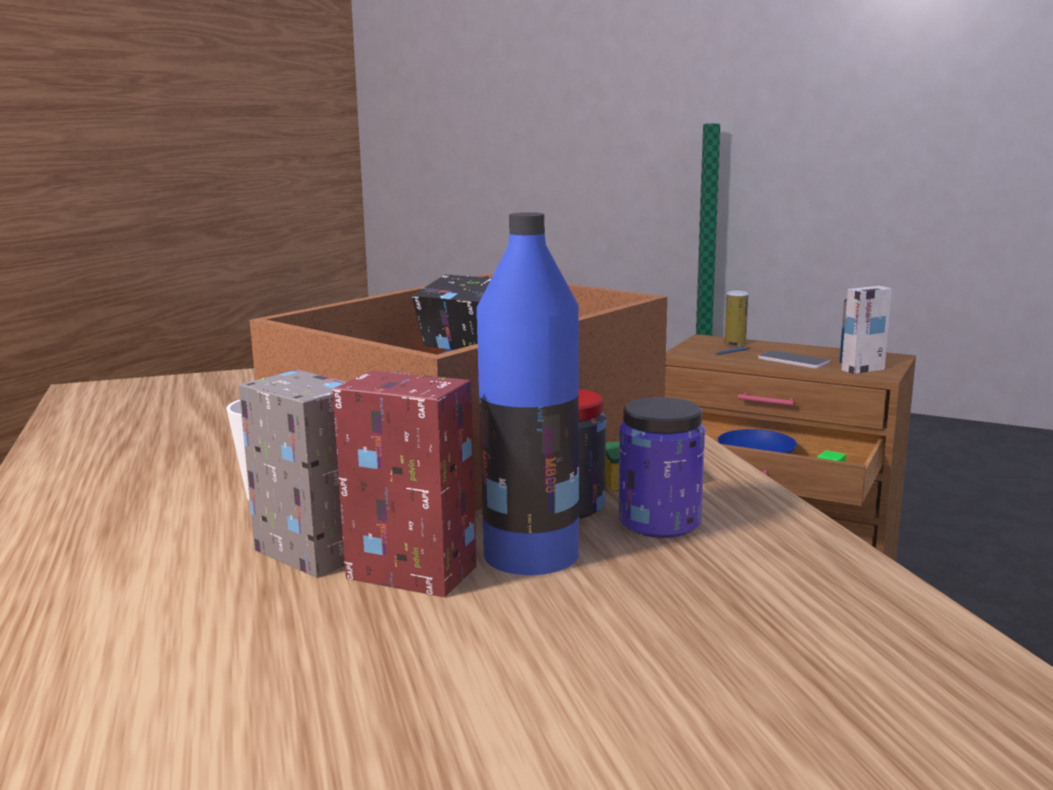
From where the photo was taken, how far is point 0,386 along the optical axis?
3.149 m

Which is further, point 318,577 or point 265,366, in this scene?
point 265,366

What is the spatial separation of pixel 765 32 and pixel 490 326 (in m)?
3.216

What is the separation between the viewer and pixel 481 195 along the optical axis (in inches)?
172.07

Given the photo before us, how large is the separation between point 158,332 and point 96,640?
3.103 m

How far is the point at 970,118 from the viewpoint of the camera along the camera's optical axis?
3.410 meters

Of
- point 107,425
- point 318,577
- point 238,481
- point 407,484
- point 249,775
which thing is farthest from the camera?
point 107,425

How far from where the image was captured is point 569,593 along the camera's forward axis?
0.849 meters

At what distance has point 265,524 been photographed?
918mm

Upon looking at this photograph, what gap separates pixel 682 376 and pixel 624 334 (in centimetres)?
120.8

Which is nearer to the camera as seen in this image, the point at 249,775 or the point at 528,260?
the point at 249,775

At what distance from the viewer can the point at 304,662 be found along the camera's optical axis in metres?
0.750

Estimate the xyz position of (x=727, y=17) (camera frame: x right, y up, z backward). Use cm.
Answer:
(74.5, 139.7, -369.8)

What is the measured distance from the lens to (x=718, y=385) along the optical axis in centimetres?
232.3

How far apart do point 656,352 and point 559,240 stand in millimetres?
3070

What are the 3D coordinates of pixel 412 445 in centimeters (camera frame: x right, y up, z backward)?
(-9.3, -4.1, -81.7)

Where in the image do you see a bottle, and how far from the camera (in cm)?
(529, 407), 84.1 cm

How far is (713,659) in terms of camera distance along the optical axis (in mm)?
746
